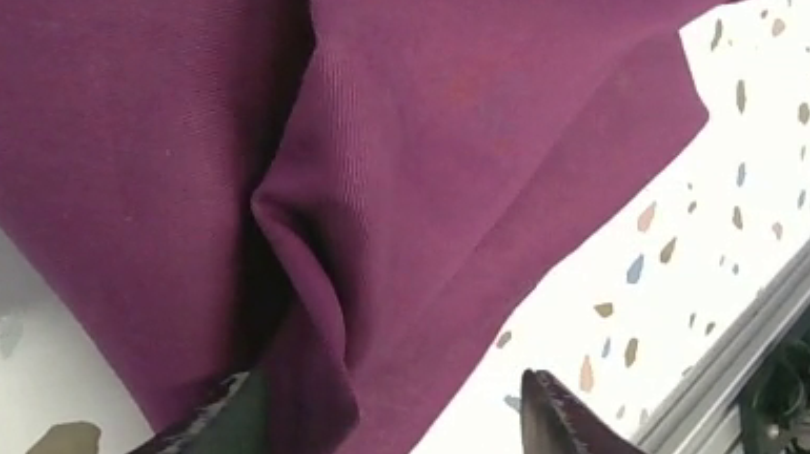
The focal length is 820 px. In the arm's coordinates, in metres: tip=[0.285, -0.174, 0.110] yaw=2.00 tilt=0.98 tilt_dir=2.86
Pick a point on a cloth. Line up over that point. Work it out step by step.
Cloth: pixel (285, 34)
Spot straight below the gripper: (350, 365)
Error right in the image ≈ 0.004 m
Error up in the image ≈ 0.063 m
Image right, in the arm's axes = (cos(yaw), sin(yaw)) = (cos(2.00), sin(2.00)) = (-0.416, 0.909)
Image up, in the arm's axes = (-sin(yaw), cos(yaw)) = (-0.909, -0.416)
Move = error right × image right + error up × image up = 0.004 × (-0.416, 0.909) + 0.063 × (-0.909, -0.416) = (-0.059, -0.023) m
New position = tip + move = (0.285, -0.174) + (-0.059, -0.023) = (0.226, -0.197) m
Distance to move = √((-0.059)² + (-0.023)²) = 0.063 m
Lined up to begin with (within 0.02 m)? 0.063 ≥ 0.02, so no
